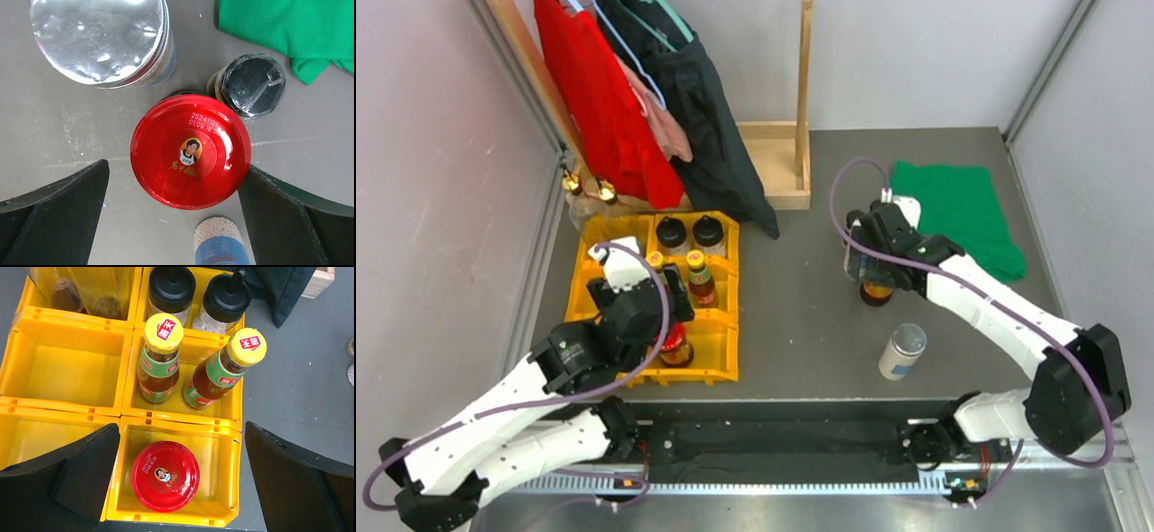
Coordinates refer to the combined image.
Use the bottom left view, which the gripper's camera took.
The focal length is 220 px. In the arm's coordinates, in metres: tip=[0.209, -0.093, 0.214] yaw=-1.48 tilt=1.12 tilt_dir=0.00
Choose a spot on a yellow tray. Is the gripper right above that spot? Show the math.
Yellow tray: pixel (66, 409)
Going straight down, the gripper lands at: (160, 441)
Error right in the image: about -0.120 m
Error up in the image: about 0.033 m
Image right, in the arm's axes = (cos(yaw), sin(yaw)) = (cos(-1.48), sin(-1.48)) = (0.091, -0.996)
Image up, in the arm's axes = (-sin(yaw), cos(yaw)) = (0.996, 0.091)
Move = error right * image right + error up * image up = -0.120 * (0.091, -0.996) + 0.033 * (0.996, 0.091) = (0.022, 0.123) m
Goal = tip + move = (0.209, -0.093) + (0.022, 0.123) = (0.231, 0.030) m
Distance to move = sqrt(0.022^2 + 0.123^2) = 0.125 m
Lined up (within 0.02 m)? 0.125 >= 0.02, so no
